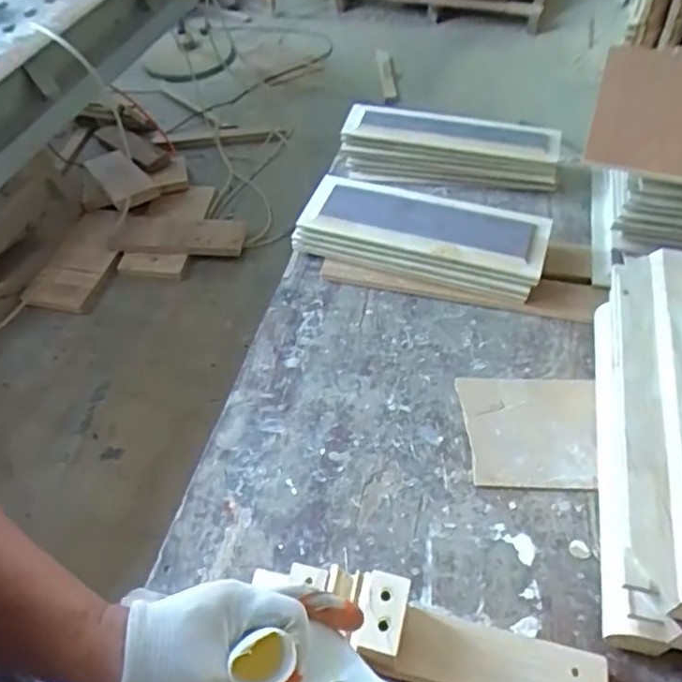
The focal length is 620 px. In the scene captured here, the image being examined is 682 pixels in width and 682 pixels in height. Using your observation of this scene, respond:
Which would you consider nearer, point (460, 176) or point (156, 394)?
point (460, 176)

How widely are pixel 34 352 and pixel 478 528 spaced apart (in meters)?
1.449

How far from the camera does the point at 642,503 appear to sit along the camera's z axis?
1.830 ft

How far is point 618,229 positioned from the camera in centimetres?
84.5

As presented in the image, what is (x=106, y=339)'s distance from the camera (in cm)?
180.5

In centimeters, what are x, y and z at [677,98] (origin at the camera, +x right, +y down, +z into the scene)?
(39.5, -28.4, 72.2)

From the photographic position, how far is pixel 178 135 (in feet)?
7.557

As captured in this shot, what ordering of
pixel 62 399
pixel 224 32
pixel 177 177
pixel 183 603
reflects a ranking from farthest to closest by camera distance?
pixel 224 32 > pixel 177 177 > pixel 62 399 > pixel 183 603

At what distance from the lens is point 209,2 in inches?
87.96

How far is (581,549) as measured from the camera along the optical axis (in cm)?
66.5

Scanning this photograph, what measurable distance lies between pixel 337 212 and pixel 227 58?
76.45 inches

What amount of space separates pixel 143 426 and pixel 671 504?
1.334 m

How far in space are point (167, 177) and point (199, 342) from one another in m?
0.591

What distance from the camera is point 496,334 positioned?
850 millimetres

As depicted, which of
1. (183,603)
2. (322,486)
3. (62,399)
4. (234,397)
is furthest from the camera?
(62,399)

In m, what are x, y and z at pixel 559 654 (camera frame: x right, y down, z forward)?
(0.201, 0.288, 0.566)

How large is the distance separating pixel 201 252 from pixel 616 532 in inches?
60.68

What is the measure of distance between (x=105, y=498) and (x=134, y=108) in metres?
1.430

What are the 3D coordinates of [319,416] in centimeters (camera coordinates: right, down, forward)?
(-2.7, 9.6, 78.1)

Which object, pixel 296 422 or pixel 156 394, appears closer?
pixel 296 422

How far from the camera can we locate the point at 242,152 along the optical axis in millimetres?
2232

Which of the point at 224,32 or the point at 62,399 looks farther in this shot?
the point at 224,32

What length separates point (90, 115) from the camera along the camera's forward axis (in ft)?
7.156
